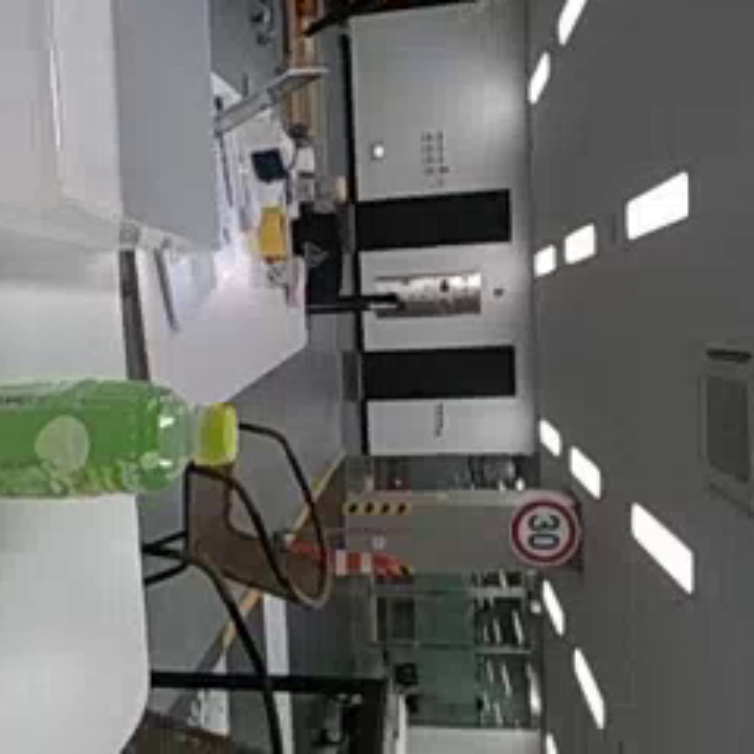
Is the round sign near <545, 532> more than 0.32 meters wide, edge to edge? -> Yes.
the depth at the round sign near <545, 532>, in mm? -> 4542 millimeters.
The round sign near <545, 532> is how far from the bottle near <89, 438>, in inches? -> They're about 182.9 inches apart.
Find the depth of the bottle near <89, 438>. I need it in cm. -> Approximately 34.0 centimeters.
